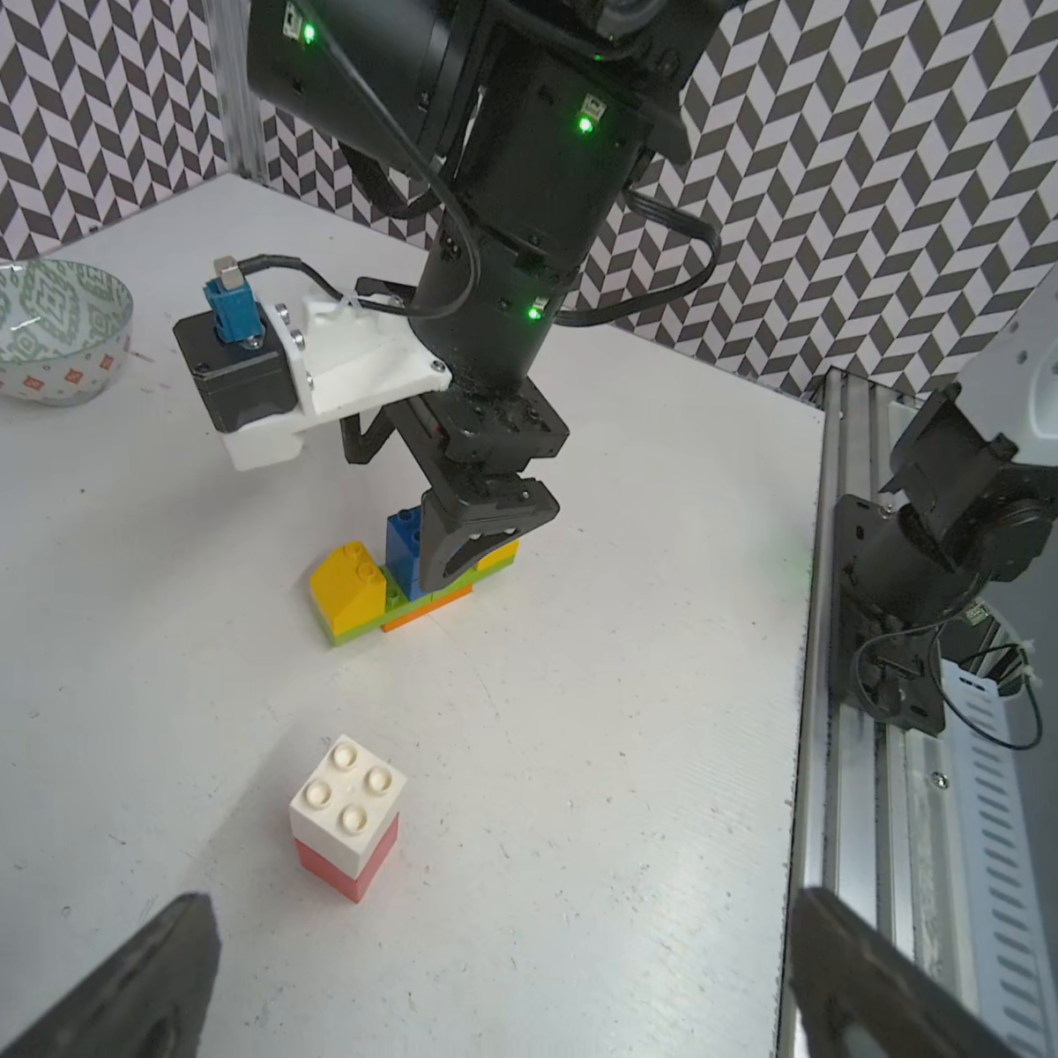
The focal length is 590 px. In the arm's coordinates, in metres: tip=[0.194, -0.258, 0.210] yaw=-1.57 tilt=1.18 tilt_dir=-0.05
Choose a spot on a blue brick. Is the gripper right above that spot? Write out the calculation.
Blue brick: pixel (400, 556)
Spot straight below the gripper: (406, 1020)
Gap right in the picture ≈ -0.017 m
Gap up in the picture ≈ 0.186 m
Picture right, in the arm's axes = (cos(yaw), sin(yaw)) = (cos(-1.57), sin(-1.57)) = (0.001, -1.000)
Picture up, in the arm's axes = (-sin(yaw), cos(yaw)) = (1.000, 0.001)
Move = gap right × picture right + gap up × picture up = -0.017 × (0.001, -1.000) + 0.186 × (1.000, 0.001) = (0.186, 0.017) m
Target = tip + move = (0.194, -0.258) + (0.186, 0.017) = (0.380, -0.241) m
Length of the move = √(0.186² + 0.017²) = 0.187 m
Lined up (within 0.02 m)? 0.187 ≥ 0.02, so no
